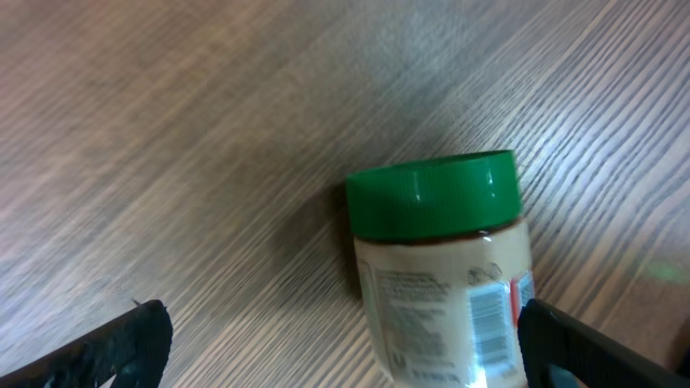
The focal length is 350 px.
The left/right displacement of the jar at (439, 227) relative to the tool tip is 3.3 centimeters to the right.
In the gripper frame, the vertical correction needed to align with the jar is 0.9 centimeters up.
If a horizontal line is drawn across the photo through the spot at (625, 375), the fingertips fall above it.
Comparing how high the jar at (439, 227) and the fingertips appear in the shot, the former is higher.
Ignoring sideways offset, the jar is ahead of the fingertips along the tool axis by 3.2 centimeters.
